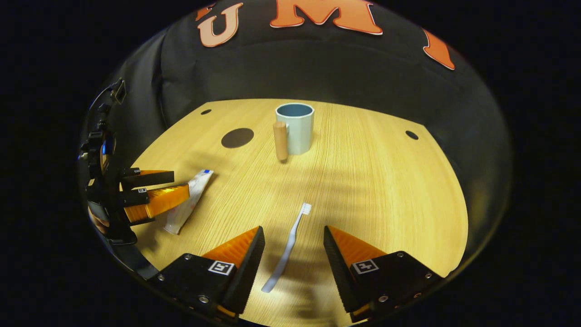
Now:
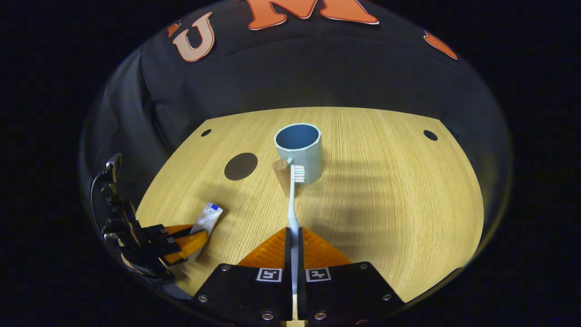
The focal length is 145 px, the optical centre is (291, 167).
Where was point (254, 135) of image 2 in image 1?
[252, 116]
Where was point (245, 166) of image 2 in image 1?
[241, 137]
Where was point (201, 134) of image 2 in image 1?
[201, 113]
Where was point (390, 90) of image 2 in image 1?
[380, 93]
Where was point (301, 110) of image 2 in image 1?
[297, 102]
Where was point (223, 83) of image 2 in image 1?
[232, 69]
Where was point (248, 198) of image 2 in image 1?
[240, 164]
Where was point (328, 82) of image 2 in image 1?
[326, 80]
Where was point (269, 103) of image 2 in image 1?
[269, 93]
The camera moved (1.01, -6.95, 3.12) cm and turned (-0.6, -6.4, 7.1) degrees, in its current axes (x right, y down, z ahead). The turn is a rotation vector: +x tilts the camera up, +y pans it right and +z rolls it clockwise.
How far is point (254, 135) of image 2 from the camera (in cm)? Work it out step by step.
In image 1: (252, 116)
Lens distortion: too large to triangulate
Depth ≈ 42.4 cm
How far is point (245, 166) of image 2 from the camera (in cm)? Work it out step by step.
In image 1: (241, 137)
Lens distortion: too large to triangulate
Depth ≈ 33.6 cm
